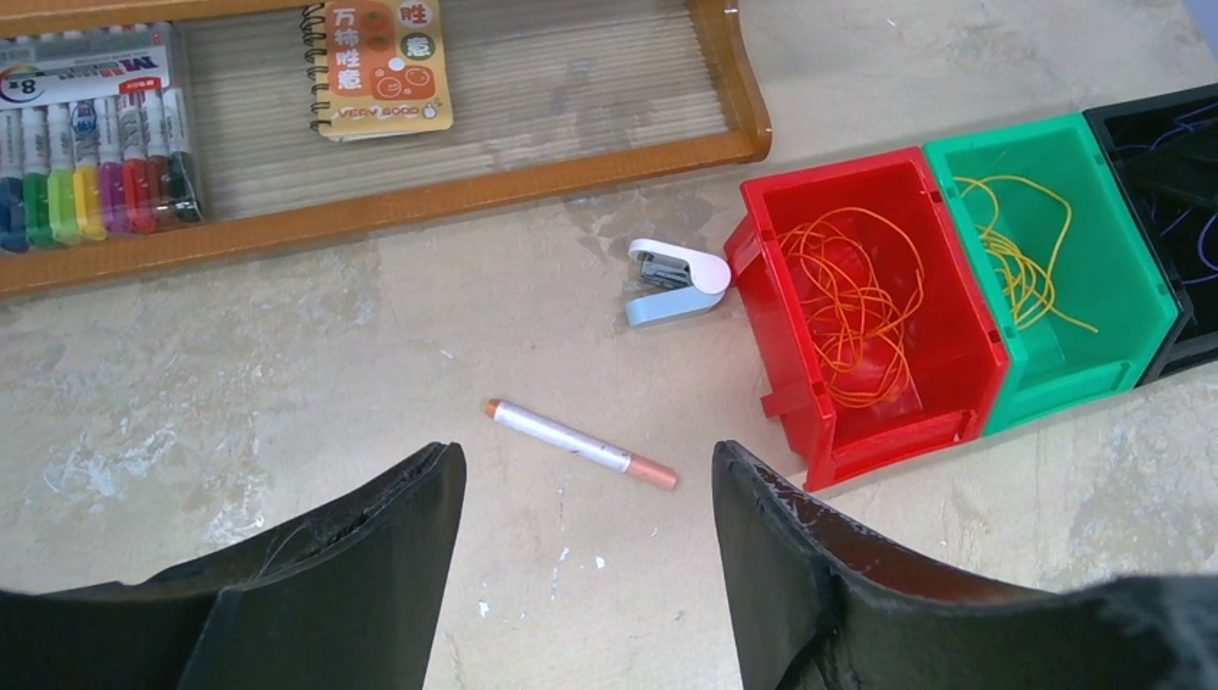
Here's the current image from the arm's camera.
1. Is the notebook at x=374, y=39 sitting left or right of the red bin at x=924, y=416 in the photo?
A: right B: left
B
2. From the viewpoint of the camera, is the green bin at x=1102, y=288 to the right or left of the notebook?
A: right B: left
A
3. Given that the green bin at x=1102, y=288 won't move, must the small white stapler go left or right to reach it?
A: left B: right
B
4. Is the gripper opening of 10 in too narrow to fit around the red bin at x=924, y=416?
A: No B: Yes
A
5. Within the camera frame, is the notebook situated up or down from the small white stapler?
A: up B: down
A
